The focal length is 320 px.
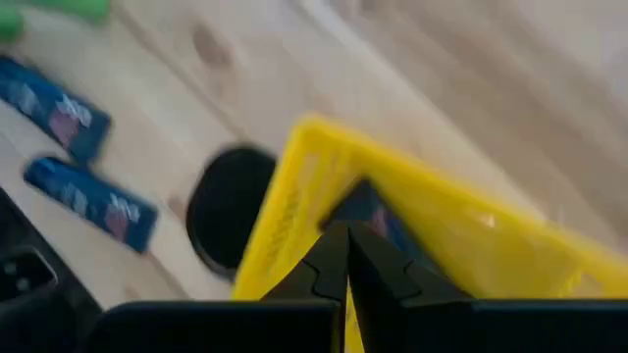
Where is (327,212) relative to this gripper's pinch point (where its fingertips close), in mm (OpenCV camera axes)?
(-7, 2, 72)

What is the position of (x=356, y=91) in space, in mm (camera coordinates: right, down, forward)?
(20, -45, 171)

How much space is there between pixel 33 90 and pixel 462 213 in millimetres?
303

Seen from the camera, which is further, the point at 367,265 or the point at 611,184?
the point at 611,184

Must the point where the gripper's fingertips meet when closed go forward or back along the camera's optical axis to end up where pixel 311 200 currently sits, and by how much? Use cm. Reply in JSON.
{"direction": "forward", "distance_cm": 7.1}

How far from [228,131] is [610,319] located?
7.74 inches

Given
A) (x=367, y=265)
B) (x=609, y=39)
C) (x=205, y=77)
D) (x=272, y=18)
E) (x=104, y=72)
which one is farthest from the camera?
(x=104, y=72)

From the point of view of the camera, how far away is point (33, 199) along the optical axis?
0.943ft

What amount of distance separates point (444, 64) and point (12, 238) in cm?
38.0

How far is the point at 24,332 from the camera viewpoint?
0.26 m

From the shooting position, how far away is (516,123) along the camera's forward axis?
0.15 metres

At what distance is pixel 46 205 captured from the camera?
0.28 m

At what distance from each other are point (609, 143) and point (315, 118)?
13.8 centimetres

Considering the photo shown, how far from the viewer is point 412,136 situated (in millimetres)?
166

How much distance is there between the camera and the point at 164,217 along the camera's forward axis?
0.24 meters

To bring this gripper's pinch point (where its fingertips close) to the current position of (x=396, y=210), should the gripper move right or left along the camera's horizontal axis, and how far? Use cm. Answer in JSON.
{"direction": "right", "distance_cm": 3.1}

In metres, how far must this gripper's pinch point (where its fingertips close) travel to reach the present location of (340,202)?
0.07

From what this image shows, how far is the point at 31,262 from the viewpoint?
274 millimetres

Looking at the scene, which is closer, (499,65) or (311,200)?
(499,65)

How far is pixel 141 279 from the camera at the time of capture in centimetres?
26.0

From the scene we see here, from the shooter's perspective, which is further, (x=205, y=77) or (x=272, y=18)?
(x=205, y=77)

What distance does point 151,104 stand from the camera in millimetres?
220

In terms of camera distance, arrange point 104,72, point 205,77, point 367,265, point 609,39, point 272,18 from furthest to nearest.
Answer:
1. point 104,72
2. point 205,77
3. point 272,18
4. point 609,39
5. point 367,265

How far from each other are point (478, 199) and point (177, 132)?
192 mm

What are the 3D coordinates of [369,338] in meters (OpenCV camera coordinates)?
(0.012, 0.040, 0.077)

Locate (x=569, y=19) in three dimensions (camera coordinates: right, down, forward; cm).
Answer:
(10.7, -6.7, 13.5)

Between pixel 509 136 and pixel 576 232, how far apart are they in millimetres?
55
